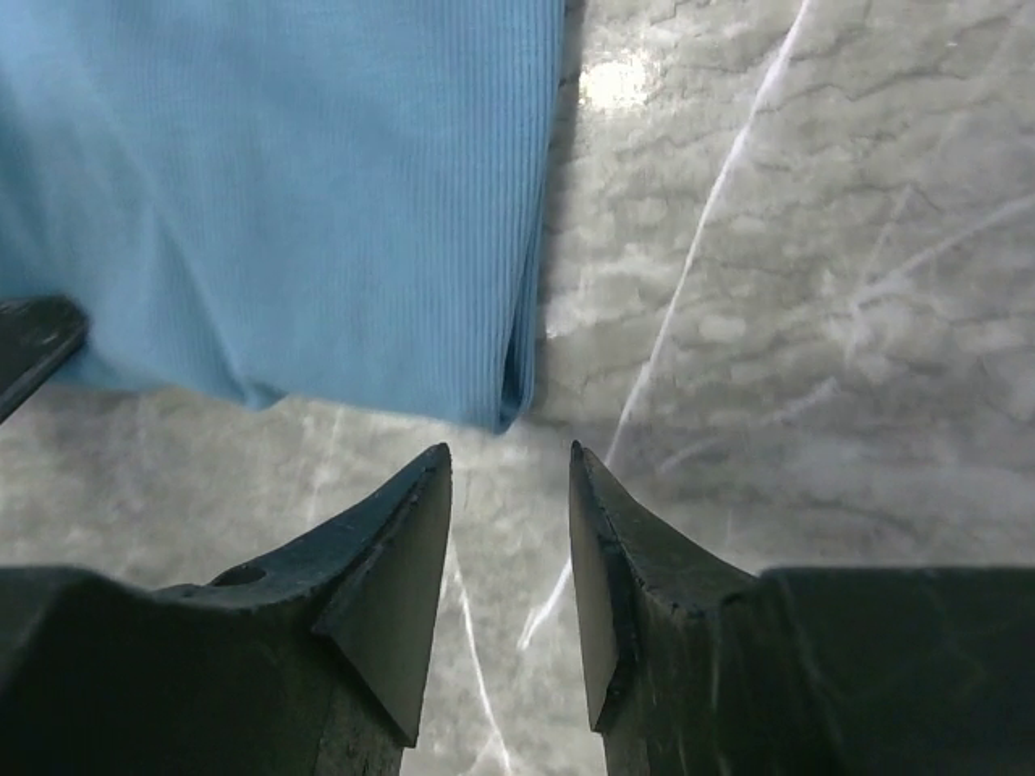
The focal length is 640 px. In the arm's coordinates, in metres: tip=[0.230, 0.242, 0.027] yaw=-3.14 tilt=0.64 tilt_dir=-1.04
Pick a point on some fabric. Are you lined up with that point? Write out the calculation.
Fabric: at (282, 194)
Going straight down, the gripper lands at: (538, 430)
Offset right in the image ≈ -0.057 m
Offset up in the image ≈ 0.060 m
Image right, in the arm's axes = (cos(yaw), sin(yaw)) = (cos(-3.14), sin(-3.14)) = (-1.000, -0.002)
Image up, in the arm's axes = (-sin(yaw), cos(yaw)) = (0.002, -1.000)
Move = offset right × image right + offset up × image up = -0.057 × (-1.000, -0.002) + 0.060 × (0.002, -1.000) = (0.057, -0.060) m
Target = tip + move = (0.230, 0.242) + (0.057, -0.060) = (0.287, 0.182) m
Length of the move = √(0.057² + (-0.060)²) = 0.083 m
Lined up (within 0.02 m)? 0.083 ≥ 0.02, so no
